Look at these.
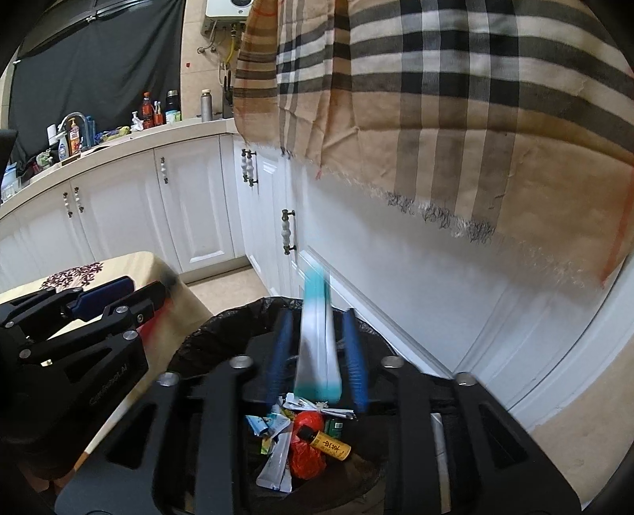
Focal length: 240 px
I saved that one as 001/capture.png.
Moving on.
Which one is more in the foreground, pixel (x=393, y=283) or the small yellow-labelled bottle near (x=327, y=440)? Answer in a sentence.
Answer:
Comparing pixel (x=393, y=283) with the small yellow-labelled bottle near (x=327, y=440), the nearer to the camera is the small yellow-labelled bottle near (x=327, y=440).
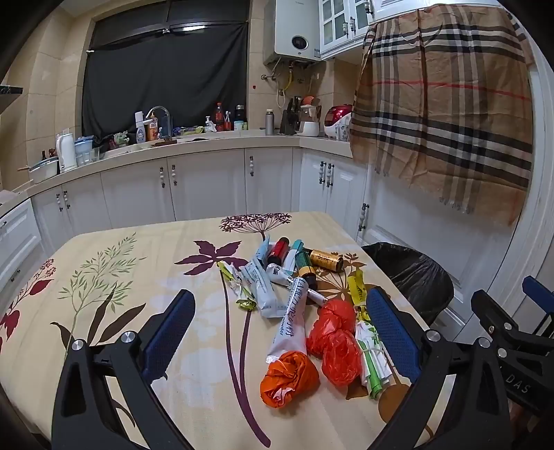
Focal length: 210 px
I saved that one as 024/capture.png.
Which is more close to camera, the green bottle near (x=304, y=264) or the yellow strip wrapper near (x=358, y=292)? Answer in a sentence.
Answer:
Between the green bottle near (x=304, y=264) and the yellow strip wrapper near (x=358, y=292), the one more in the foreground is the yellow strip wrapper.
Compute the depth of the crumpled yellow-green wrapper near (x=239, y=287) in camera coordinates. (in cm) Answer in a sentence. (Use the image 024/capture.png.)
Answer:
The scene depth at the crumpled yellow-green wrapper near (x=239, y=287) is 27.7 centimetres.
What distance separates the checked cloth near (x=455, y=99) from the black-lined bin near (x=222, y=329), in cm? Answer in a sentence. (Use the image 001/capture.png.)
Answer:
The checked cloth near (x=455, y=99) and the black-lined bin near (x=222, y=329) sit about 35.8 centimetres from each other.
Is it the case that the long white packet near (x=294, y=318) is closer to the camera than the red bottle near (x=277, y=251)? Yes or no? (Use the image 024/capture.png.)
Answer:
yes
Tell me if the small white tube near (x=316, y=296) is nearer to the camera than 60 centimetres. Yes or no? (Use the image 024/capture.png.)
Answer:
yes
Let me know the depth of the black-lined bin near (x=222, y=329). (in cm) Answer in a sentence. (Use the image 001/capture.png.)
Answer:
Relative to the camera, the black-lined bin near (x=222, y=329) sits at a depth of 30.2 centimetres.
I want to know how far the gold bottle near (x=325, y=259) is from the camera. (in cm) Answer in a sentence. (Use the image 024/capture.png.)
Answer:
The depth of the gold bottle near (x=325, y=259) is 32.6 centimetres.
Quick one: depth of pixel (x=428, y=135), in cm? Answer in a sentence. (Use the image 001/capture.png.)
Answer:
The scene depth at pixel (x=428, y=135) is 16.6 centimetres.
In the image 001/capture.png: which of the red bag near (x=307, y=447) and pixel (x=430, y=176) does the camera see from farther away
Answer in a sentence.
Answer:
Comparing the red bag near (x=307, y=447) with pixel (x=430, y=176), the object at greater depth is the red bag near (x=307, y=447).
